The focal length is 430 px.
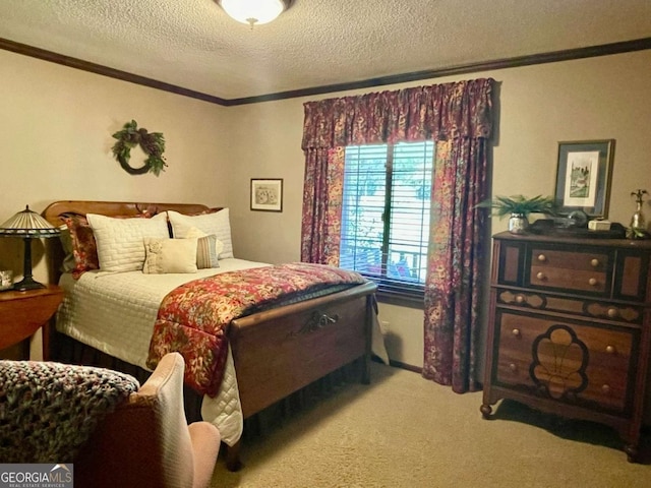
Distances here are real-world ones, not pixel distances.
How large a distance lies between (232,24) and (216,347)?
1.83 m

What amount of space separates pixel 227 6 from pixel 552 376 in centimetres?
269

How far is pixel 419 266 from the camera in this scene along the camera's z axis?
343cm

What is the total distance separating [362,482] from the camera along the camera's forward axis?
2061 millimetres

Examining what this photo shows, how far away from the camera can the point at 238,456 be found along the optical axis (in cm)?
213

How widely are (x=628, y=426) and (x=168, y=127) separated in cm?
405

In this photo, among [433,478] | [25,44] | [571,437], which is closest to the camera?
[433,478]

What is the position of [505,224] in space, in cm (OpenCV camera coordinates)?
(127, -14, 304)

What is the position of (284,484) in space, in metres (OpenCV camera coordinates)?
(-0.19, 1.13, 2.03)

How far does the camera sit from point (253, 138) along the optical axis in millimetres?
4336

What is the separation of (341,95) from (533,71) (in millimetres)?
1513

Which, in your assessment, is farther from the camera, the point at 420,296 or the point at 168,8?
the point at 420,296

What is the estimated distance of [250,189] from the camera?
14.4 feet

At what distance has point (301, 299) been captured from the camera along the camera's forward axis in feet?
8.39

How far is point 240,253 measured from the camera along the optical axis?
4531mm

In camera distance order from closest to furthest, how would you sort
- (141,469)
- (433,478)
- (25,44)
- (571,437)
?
(141,469), (433,478), (571,437), (25,44)

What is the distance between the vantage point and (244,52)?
9.83ft

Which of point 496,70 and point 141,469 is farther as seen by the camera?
point 496,70

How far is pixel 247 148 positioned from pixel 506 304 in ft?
9.57

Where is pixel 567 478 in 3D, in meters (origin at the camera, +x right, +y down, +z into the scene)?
(1.20, 1.16, 2.13)

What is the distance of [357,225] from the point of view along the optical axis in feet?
12.2

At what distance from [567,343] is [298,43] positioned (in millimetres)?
2448

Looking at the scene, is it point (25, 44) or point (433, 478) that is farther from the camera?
point (25, 44)
